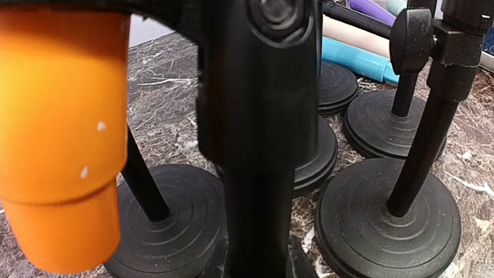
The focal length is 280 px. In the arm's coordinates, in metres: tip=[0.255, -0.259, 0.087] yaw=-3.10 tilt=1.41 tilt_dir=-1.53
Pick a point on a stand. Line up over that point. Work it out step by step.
Stand: at (171, 204)
Spot straight below the gripper: (258, 249)
Offset right in the image ≈ -0.064 m
Offset up in the image ≈ 0.067 m
Image right, in the arm's axes = (cos(yaw), sin(yaw)) = (cos(-3.10), sin(-3.10)) = (-0.999, -0.042)
Image up, in the arm's axes = (-sin(yaw), cos(yaw)) = (0.042, -0.999)
Move = offset right × image right + offset up × image up = -0.064 × (-0.999, -0.042) + 0.067 × (0.042, -0.999) = (0.067, -0.064) m
New position = tip + move = (0.255, -0.259) + (0.067, -0.064) = (0.322, -0.323) m
Distance to move = √(0.067² + (-0.064)²) = 0.093 m
Lined up already (within 0.02 m)? 0.093 ≥ 0.02, so no
